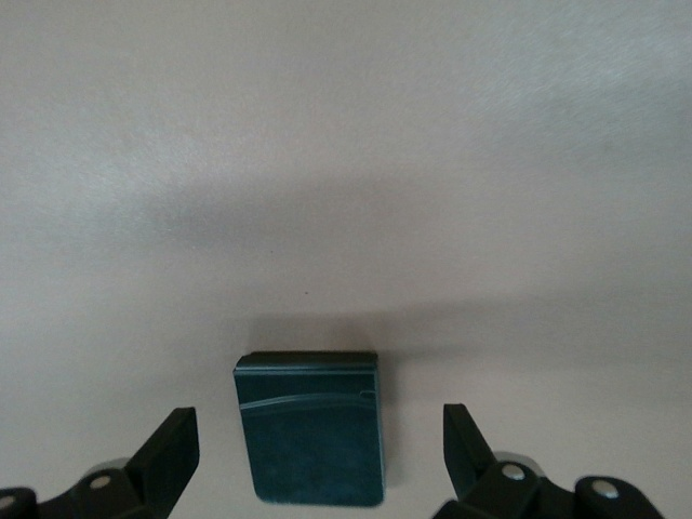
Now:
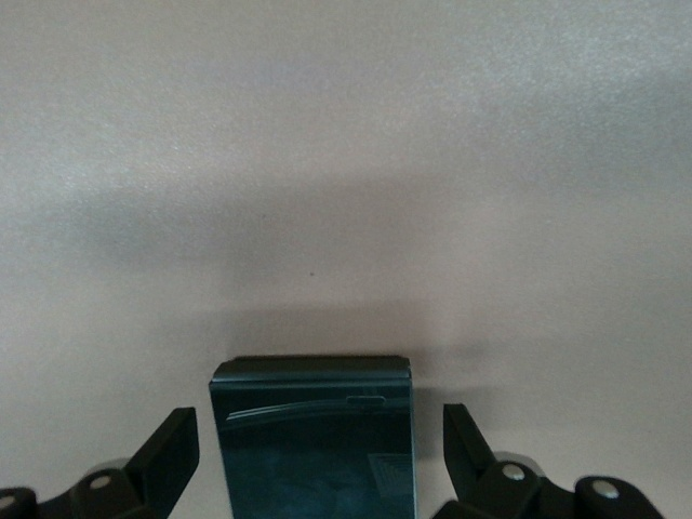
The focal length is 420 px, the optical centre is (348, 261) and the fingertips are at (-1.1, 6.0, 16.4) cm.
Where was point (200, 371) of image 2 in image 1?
[226, 361]
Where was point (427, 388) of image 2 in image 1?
[403, 381]
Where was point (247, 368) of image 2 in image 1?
[262, 359]
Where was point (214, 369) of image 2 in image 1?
[237, 360]
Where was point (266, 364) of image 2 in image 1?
[277, 358]
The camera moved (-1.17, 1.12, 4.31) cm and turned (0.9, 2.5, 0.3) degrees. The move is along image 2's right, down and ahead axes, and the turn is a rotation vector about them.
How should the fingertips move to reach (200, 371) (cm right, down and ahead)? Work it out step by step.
Same point in image 1: (226, 361)
Lens distortion: small
Without the rotation = (226, 361) rotated by (-0.9, -2.5, -0.3) degrees = (206, 370)
Disparity in x = 206 - 200 = 6 px, too small to triangulate
Depth by eye ~ 16.0 cm
Right of the camera = (x - centre x) * depth / focal length = (200 - 348) * 16.0 / 420 = -5.6 cm
Down from the camera = (y - centre y) * depth / focal length = (371 - 261) * 16.0 / 420 = 4.2 cm
Offset = (right, down, depth) - fingertips = (-5.6, 4.2, 16.0) - (-1.1, 6.0, 16.4) = (-4.5, -1.8, -0.4) cm
If I closed now, would that point be between the fingertips? no
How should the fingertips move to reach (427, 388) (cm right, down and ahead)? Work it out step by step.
Same point in image 1: (403, 381)
Lens distortion: small
Without the rotation = (403, 381) rotated by (-0.9, -2.5, -0.3) degrees = (385, 387)
Disparity in x = 385 - 427 = -42 px
Pixels from centre = 385 - 348 = 37 px
Depth = (focal length * move right - pixels from centre * move ahead) / disparity = (420 * (-1.17) - 37 * 4.31) / (-42) = (-491.4 - 159.47) / (-42) = -650.87 / (-42) = 15.5 cm
Right of the camera = (x - centre x) * depth / focal length = (427 - 348) * 15.5 / 420 = 2.9 cm
Down from the camera = (y - centre y) * depth / focal length = (388 - 261) * 15.5 / 420 = 4.7 cm
Offset = (right, down, depth) - fingertips = (2.9, 4.7, 15.5) - (-1.1, 6.0, 16.4) = (4.0, -1.3, -0.9) cm
If I closed now, would that point be between the fingertips? maybe
